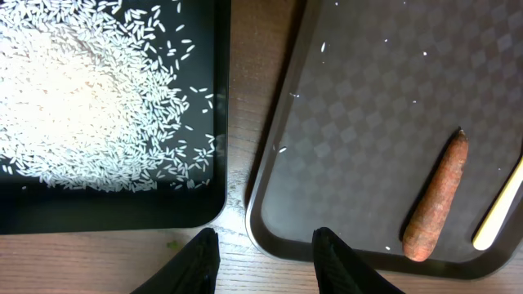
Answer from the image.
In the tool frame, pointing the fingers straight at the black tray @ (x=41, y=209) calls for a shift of 162 millimeters left and 53 millimeters down.
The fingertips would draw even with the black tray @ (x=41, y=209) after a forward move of 81 millimeters.
